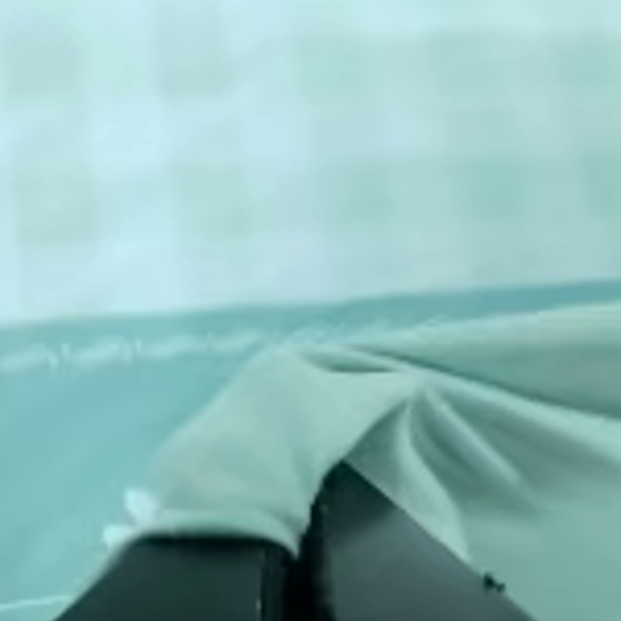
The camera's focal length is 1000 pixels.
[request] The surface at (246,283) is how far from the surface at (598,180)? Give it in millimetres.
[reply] 215 mm
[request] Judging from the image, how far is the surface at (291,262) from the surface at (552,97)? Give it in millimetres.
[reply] 190 mm
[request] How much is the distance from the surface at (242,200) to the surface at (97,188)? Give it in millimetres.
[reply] 73 mm
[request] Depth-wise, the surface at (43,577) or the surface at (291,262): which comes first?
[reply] The surface at (43,577)
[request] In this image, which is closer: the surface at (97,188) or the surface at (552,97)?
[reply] The surface at (97,188)
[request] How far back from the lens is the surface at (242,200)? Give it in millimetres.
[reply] 510 mm
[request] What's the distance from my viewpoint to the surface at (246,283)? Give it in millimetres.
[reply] 499 mm
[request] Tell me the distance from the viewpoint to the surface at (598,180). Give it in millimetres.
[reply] 565 mm
